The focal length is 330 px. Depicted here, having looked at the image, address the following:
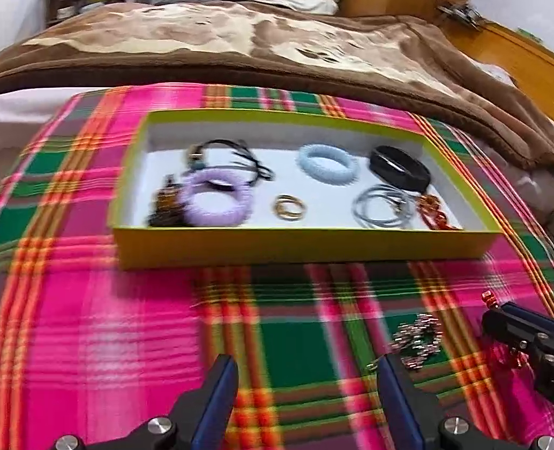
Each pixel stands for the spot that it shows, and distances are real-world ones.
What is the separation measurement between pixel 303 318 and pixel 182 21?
1.101m

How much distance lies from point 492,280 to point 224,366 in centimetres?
23.2

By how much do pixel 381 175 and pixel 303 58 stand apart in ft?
2.169

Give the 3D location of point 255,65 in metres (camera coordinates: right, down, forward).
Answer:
(-0.040, -0.277, 0.520)

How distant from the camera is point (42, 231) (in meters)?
0.187

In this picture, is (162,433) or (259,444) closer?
(162,433)

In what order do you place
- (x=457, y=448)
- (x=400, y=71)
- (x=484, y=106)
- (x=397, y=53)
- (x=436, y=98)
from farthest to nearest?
(x=397, y=53)
(x=400, y=71)
(x=484, y=106)
(x=436, y=98)
(x=457, y=448)

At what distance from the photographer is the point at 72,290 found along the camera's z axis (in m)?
0.161

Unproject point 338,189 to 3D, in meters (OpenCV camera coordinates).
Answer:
(0.049, -0.029, 0.265)

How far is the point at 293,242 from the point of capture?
7.33 inches

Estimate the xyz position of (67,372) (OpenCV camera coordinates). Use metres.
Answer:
(-0.107, 0.067, 0.128)

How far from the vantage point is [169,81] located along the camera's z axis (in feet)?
1.609

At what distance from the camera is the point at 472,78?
3.285 feet

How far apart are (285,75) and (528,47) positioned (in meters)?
1.490

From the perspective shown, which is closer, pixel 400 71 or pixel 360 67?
pixel 360 67

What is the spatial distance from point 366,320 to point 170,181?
15.0 cm

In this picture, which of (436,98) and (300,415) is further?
(436,98)

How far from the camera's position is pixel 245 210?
221 millimetres

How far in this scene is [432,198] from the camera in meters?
0.275

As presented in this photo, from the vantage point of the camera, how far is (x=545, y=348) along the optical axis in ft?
0.394

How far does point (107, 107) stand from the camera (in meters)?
0.324

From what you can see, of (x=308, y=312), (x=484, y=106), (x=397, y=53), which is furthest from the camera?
(x=397, y=53)

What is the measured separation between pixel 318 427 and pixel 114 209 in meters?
0.155
